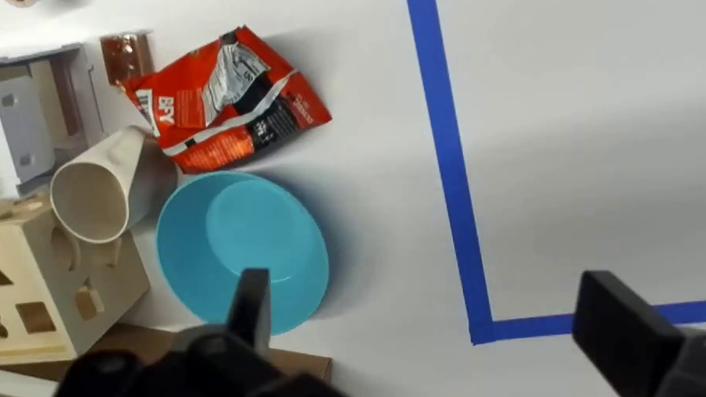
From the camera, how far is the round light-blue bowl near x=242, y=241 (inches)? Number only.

23.7

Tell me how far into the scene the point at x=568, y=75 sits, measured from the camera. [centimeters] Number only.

50.0

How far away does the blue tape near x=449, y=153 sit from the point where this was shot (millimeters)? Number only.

541

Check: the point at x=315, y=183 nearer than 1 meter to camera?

yes

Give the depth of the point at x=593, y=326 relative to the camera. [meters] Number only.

0.153

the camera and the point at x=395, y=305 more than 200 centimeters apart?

no

